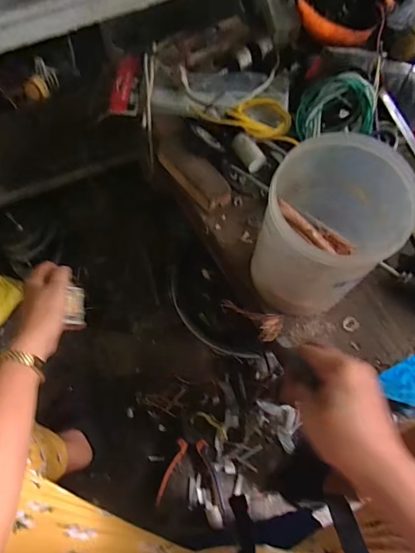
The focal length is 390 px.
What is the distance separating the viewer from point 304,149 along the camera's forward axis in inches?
15.97

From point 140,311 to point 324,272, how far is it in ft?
1.809

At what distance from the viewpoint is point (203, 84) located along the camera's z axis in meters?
0.634

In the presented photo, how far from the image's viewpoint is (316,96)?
591 mm

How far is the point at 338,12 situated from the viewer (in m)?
0.661

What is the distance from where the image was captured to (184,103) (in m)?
0.607

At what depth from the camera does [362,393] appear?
1.036ft

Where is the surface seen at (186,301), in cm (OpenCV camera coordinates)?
(-4.3, 5.2, 77.6)

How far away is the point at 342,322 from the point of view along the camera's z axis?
0.520m

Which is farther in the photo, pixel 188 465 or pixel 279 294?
pixel 188 465

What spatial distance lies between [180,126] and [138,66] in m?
0.128

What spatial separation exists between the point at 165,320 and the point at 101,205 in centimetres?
31.4

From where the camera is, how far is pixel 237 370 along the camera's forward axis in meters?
0.798

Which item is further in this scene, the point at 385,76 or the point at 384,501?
the point at 385,76

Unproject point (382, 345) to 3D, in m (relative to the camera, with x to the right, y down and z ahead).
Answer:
(0.217, 0.089, 0.509)

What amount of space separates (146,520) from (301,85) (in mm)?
783

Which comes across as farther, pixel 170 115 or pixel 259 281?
pixel 170 115

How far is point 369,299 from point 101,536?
1.409 feet

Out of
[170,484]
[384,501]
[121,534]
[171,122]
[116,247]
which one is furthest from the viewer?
[116,247]

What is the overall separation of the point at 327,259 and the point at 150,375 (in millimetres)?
527

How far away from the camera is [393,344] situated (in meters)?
0.509

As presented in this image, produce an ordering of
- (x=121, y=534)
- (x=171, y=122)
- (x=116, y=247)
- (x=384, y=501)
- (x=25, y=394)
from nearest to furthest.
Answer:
(x=384, y=501) < (x=25, y=394) < (x=121, y=534) < (x=171, y=122) < (x=116, y=247)

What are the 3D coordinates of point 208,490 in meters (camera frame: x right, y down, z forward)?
(0.001, 0.399, 0.701)
